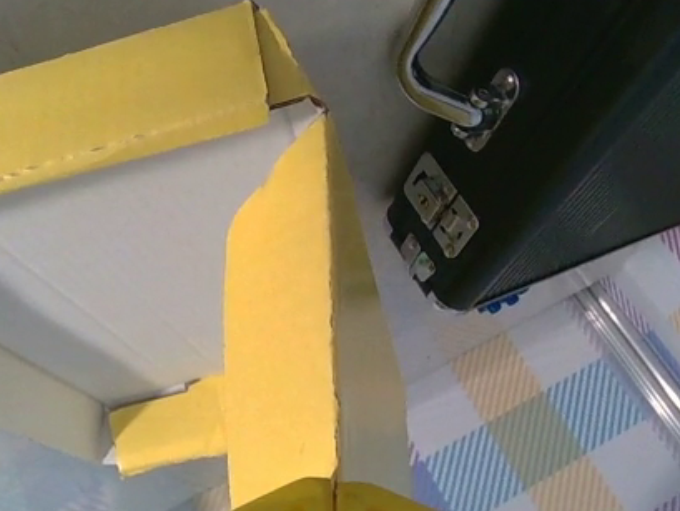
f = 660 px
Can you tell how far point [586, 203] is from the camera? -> around 25.3 centimeters
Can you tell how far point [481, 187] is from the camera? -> around 25.4 centimeters
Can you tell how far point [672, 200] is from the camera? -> around 32.6 centimeters
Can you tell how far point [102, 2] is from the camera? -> around 15.8 centimeters
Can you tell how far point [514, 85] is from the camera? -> around 22.5 centimeters
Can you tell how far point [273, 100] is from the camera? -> around 11.4 centimeters
